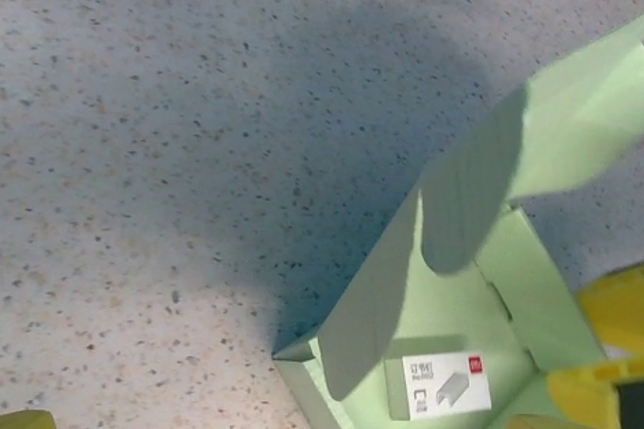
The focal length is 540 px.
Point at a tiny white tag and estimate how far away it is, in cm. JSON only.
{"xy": [446, 382], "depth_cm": 26.7}
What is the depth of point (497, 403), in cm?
29.7
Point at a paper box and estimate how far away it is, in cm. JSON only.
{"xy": [486, 268], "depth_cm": 31.1}
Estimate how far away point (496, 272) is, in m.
0.308
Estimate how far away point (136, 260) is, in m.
0.234
